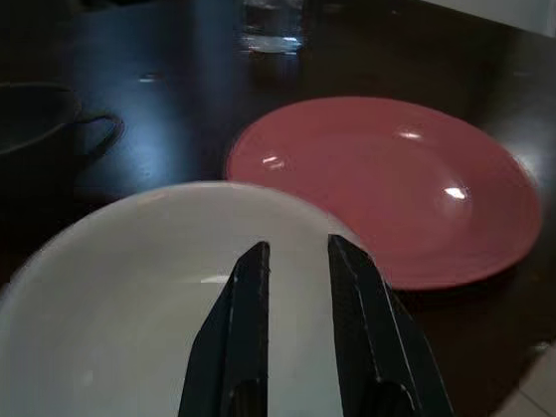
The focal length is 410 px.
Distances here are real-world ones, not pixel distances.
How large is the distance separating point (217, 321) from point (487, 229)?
8.66 inches

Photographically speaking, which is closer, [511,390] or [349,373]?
[349,373]

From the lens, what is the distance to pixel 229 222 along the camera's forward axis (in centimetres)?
20.6

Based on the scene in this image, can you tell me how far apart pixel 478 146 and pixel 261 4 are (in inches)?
12.25

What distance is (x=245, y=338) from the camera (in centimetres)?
7.1

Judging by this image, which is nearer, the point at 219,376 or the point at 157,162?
the point at 219,376

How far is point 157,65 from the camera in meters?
0.46

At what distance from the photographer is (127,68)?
453 mm

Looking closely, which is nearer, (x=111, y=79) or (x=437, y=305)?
(x=437, y=305)

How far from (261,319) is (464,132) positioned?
298 mm

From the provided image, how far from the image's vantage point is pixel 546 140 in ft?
1.17

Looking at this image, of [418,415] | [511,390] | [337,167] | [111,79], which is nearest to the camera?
[418,415]

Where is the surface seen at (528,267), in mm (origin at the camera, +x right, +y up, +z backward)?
(148, -35, -243)

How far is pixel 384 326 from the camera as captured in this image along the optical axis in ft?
0.24

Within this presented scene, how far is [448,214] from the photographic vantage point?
0.889 ft

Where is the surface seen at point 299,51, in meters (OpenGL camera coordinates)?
(0.027, 0.197, -0.505)

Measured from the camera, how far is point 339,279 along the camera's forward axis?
0.09 m

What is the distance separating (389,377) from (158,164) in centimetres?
27.5

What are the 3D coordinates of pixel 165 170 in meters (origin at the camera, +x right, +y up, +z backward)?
(-0.085, 0.029, -0.303)

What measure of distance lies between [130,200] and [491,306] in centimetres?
19.8

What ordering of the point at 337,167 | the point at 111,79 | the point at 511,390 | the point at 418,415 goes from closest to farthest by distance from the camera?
the point at 418,415
the point at 511,390
the point at 337,167
the point at 111,79

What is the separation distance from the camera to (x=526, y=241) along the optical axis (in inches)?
8.72

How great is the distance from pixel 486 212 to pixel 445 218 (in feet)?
0.08
